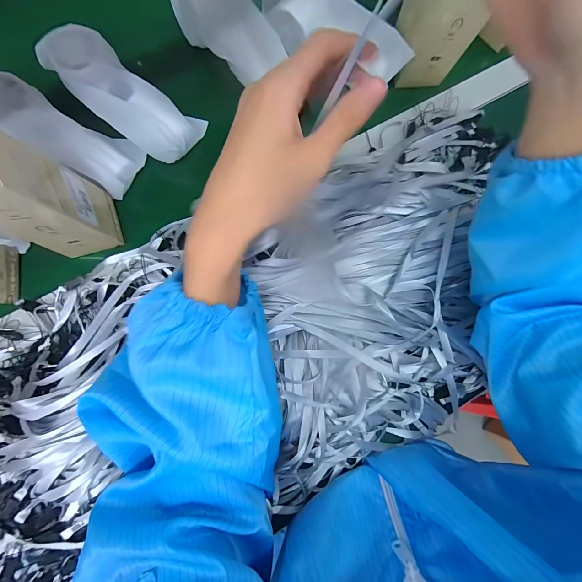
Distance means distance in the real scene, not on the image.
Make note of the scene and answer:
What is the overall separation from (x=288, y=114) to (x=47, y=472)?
322 millimetres

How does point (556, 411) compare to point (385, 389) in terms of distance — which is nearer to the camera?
point (556, 411)

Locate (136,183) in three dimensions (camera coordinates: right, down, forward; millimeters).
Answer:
(-182, -127, 357)

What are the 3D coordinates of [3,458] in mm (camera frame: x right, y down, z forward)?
(-242, 141, 255)

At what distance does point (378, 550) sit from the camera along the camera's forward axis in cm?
25.5

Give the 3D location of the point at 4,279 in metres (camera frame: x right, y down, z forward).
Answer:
(-0.301, -0.012, 0.320)

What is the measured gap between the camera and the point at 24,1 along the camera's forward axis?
457 millimetres

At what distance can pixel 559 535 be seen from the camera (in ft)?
0.695

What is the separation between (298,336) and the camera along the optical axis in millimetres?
305

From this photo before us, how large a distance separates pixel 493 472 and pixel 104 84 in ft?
1.835

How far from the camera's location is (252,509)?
23.2 cm

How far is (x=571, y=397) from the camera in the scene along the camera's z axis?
0.720ft

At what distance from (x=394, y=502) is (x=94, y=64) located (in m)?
0.543

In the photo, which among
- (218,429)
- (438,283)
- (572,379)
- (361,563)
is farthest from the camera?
(438,283)

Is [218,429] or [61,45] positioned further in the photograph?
[61,45]

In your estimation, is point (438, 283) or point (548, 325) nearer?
point (548, 325)

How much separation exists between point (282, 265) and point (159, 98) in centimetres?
24.9

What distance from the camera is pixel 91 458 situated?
9.92 inches

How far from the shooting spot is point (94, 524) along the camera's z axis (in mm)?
229

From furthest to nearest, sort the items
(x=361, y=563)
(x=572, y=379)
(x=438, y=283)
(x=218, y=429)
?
1. (x=438, y=283)
2. (x=361, y=563)
3. (x=572, y=379)
4. (x=218, y=429)

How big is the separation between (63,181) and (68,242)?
60 mm

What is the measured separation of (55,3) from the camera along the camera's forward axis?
476mm

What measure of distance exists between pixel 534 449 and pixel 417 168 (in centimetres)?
29.9
